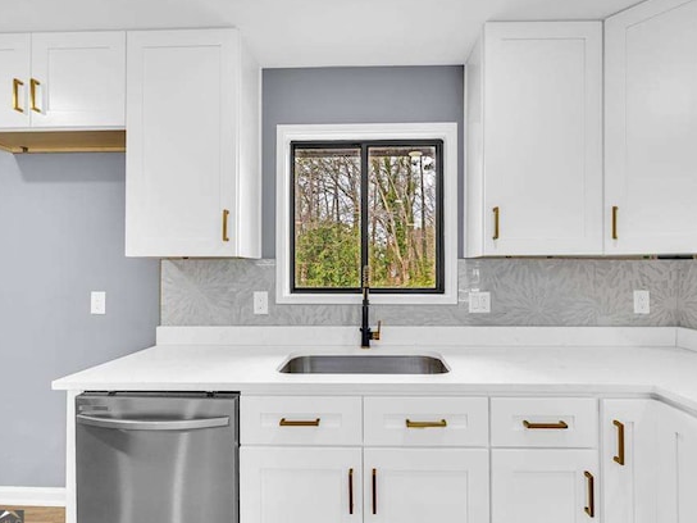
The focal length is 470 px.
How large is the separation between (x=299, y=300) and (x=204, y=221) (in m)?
0.62

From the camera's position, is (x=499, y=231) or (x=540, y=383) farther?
(x=499, y=231)

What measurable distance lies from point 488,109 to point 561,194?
46 cm

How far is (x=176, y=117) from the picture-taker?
1.97 meters

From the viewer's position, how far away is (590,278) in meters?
2.24

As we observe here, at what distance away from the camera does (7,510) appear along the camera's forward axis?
7.69 feet

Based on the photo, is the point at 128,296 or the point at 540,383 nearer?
the point at 540,383

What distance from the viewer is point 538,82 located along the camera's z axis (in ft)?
6.31

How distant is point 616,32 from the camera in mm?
1872

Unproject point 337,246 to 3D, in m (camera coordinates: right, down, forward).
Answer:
(-0.06, -0.08, 2.43)

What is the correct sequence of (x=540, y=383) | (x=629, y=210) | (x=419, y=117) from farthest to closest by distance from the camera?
(x=419, y=117) > (x=629, y=210) > (x=540, y=383)

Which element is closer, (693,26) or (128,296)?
(693,26)

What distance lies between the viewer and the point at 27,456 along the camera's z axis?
239cm

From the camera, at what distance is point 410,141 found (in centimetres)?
239

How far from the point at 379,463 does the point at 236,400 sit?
1.71 ft

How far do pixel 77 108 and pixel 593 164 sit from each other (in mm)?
2141

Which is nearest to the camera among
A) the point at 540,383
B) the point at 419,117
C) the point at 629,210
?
the point at 540,383

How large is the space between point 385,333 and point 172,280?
1077mm

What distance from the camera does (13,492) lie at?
2384 mm

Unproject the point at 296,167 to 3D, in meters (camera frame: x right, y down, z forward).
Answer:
(-0.27, -0.48, 2.43)

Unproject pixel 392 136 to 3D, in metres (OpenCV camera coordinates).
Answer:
(0.22, -0.61, 2.33)

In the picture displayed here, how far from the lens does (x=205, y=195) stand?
197 cm

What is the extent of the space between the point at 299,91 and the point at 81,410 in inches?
65.4
